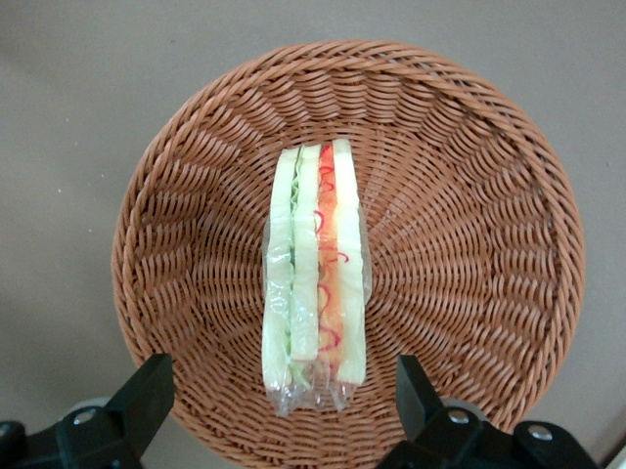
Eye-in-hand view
### camera-to-pixel 238,133 minus camera-to-pixel 518,141?
approximately 3.4cm

### Which of these two is further from the camera: pixel 470,411, pixel 238,298?
pixel 238,298

### How far is pixel 38,36 from where the picture was taken?
approximately 26.5cm

